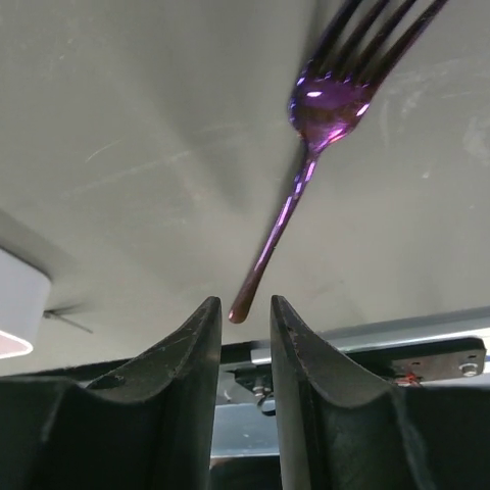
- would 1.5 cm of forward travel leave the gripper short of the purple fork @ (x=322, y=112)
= yes
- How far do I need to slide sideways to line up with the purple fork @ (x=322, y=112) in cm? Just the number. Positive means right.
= 2.4
